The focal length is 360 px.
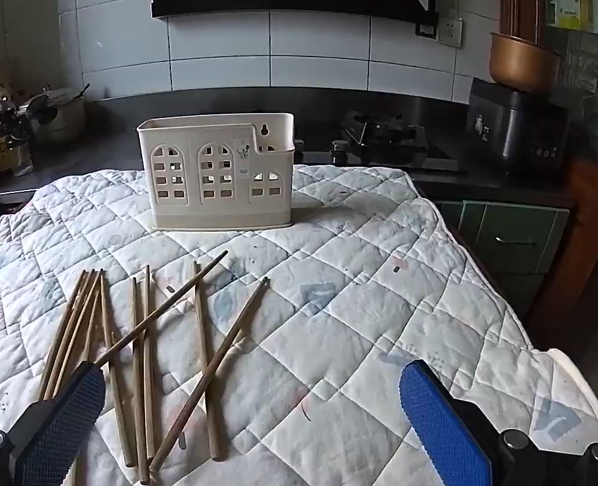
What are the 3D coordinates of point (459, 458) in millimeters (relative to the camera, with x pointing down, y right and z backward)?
(50, 40, -69)

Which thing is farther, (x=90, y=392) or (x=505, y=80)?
(x=505, y=80)

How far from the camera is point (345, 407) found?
0.257m

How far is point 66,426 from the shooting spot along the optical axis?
7.0 centimetres

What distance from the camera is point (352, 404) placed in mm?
260

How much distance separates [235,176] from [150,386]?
0.278m

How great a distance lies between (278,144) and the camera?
48.4 cm

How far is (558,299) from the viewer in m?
0.918

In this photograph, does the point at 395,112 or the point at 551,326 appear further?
the point at 395,112

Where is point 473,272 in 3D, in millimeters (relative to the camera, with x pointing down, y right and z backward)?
(34, 222, -421)

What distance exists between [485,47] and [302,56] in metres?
0.700

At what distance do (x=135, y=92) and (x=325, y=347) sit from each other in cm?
114.6

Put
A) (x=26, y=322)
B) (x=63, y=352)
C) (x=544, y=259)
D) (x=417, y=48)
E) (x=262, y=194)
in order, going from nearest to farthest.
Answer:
(x=63, y=352) → (x=26, y=322) → (x=262, y=194) → (x=544, y=259) → (x=417, y=48)

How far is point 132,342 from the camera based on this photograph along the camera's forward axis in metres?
0.290

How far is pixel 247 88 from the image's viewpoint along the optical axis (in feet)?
3.643

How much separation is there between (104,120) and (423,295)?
118.1cm

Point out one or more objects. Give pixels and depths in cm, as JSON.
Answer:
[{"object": "stove", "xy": [386, 139], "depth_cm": 94.4}, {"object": "rice cooker", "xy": [516, 127], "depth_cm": 79.4}]

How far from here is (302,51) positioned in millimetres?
1083
